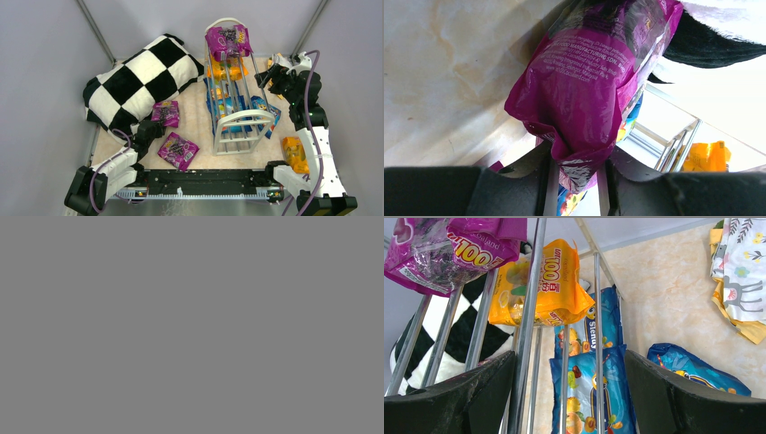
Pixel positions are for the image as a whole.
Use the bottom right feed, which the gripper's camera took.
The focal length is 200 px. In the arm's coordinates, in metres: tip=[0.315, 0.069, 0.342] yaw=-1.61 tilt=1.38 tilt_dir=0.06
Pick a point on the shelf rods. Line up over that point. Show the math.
Shelf rods: pixel (529, 308)
Where the gripper would land: (641, 402)
Gap right in the image ≈ -0.024 m
Gap up in the image ≈ 0.034 m
Image right, in the arm's axes = (cos(yaw), sin(yaw)) = (cos(-1.61), sin(-1.61)) = (-0.039, -0.999)
Image up, in the arm's axes = (-sin(yaw), cos(yaw)) = (0.999, -0.039)
Move = gap right · image right + gap up · image up = -0.024 · (-0.039, -0.999) + 0.034 · (0.999, -0.039) = (0.035, 0.023) m
Target = tip + move = (0.315, 0.069) + (0.035, 0.023) = (0.350, 0.092) m
Length of the move = √(0.035² + 0.023²) = 0.042 m
Lined up to begin with (within 0.02 m)? 0.042 ≥ 0.02, so no
